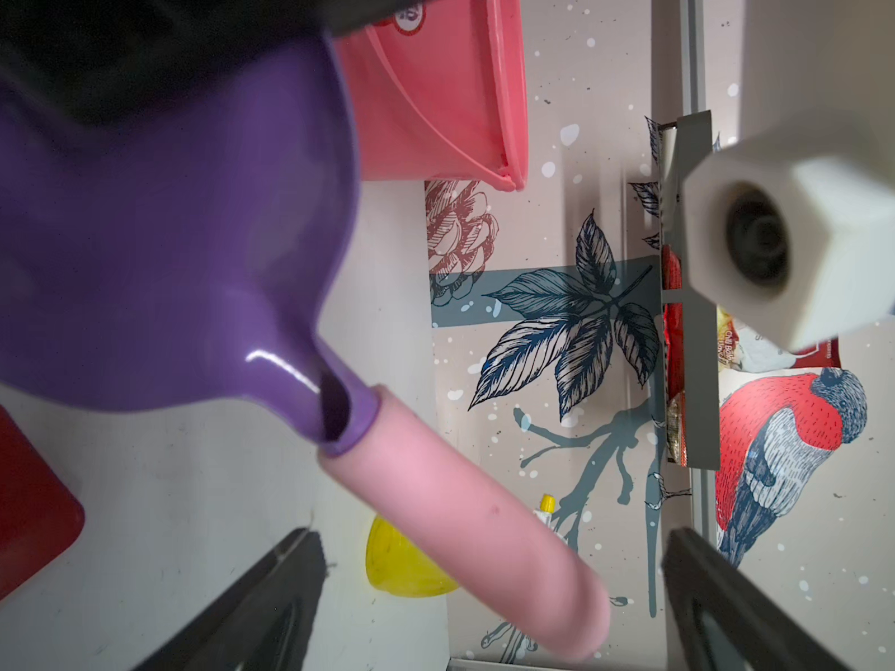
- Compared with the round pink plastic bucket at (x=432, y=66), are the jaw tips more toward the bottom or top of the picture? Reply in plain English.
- The jaw tips are nearer the bottom of the picture than the round pink plastic bucket at (x=432, y=66).
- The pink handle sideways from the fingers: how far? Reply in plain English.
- Around 5 millimetres to the left.
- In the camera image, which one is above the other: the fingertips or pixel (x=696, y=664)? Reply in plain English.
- In the camera image, the fingertips are above pixel (x=696, y=664).
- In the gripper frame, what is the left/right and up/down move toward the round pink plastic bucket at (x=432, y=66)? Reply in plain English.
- Move 48 millimetres to the left and 126 millimetres up.
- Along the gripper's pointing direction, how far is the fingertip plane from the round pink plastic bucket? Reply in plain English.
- About 257 millimetres, forward only.
